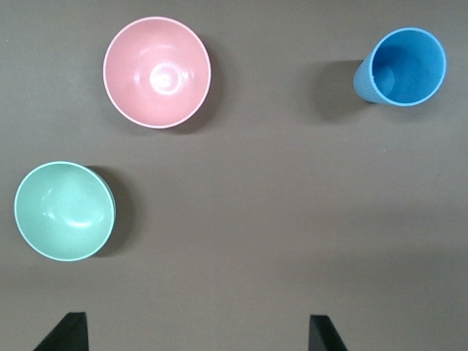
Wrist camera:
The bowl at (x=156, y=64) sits 508 millimeters from the camera.
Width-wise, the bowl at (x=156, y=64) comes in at 135 millimeters.
